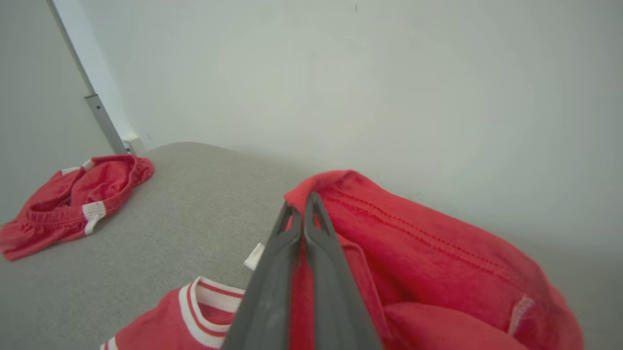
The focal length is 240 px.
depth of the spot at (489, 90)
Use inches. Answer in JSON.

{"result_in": 13.5}

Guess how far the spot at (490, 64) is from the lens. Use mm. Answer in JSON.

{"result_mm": 327}

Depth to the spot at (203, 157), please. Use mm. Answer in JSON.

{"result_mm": 503}

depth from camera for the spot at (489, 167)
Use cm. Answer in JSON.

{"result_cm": 39.7}

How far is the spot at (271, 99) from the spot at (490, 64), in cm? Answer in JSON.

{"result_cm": 40.9}

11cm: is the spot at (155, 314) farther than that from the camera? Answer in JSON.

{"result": true}

